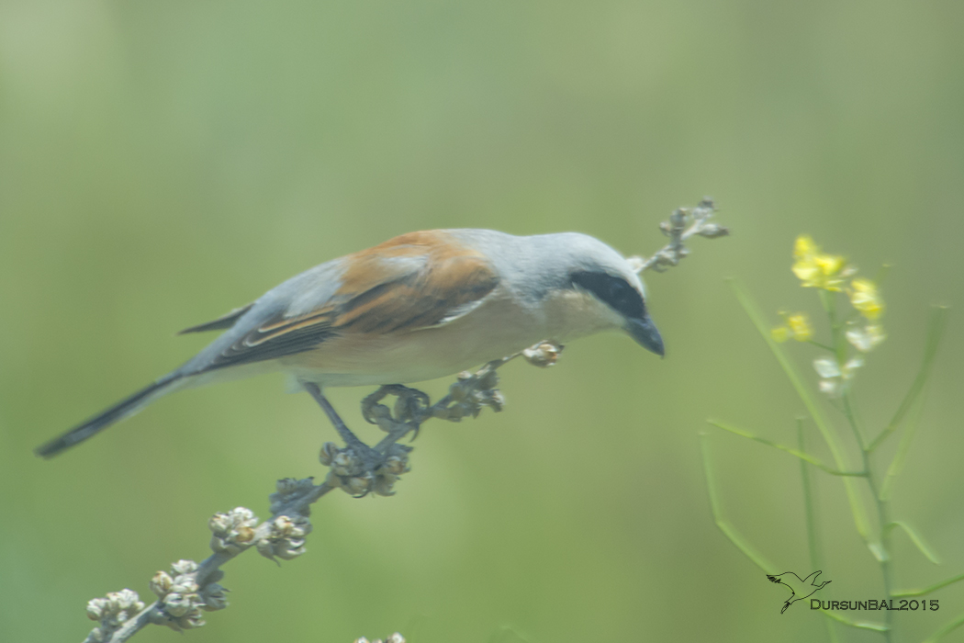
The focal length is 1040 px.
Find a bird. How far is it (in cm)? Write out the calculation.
Position in the image: (411, 315)
Opposite edges: (36, 450), (633, 267)
Span in pixels = sqrt((633 - 36)^2 + (450 - 267)^2) = 624 px
Actual span ≈ 18.0 cm
Distance = focal length * actual span / span in pixels = 1040 * 18.0 / 624 = 30.0 cm
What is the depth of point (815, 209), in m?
0.42
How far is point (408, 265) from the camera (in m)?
0.30
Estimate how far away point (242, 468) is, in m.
0.35
